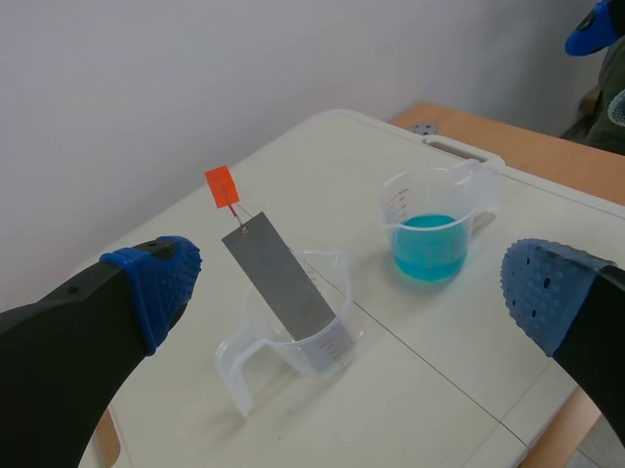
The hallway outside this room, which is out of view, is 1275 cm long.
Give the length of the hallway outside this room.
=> 1275 cm
I'd like the distance from the camera to pixel (x=468, y=333). Round it.
=> 0.35 metres.
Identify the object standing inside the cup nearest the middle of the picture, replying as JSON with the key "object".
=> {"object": "flat dark grey rectangular strip with a red tag at its top"}
Which has the lower depth value, pixel (x=400, y=89) or the point at (x=281, y=283)?
=> The point at (x=281, y=283).
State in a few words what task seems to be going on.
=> Handling or pouring liquid between cups
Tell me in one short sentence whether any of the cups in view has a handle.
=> Yes, there is a cup with a handle.
Say which is more distant from the camera: pixel (x=18, y=300) or pixel (x=561, y=409).
=> Pixel (x=18, y=300).
